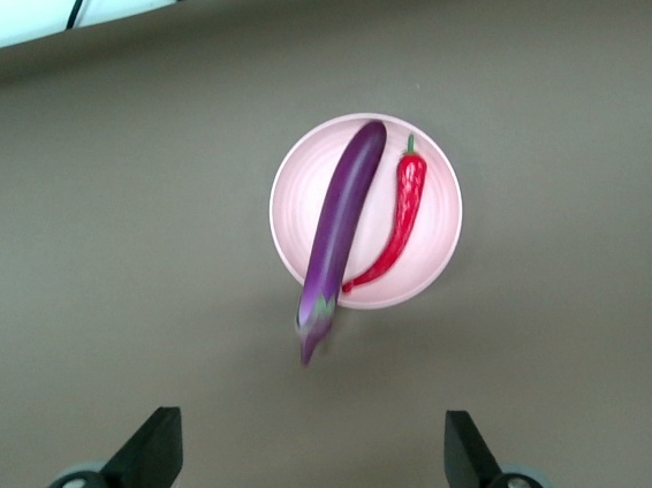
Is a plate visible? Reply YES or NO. YES
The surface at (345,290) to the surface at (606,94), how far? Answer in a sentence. The distance is about 34.5 centimetres.
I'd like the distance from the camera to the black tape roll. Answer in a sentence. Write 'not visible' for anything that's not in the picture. not visible
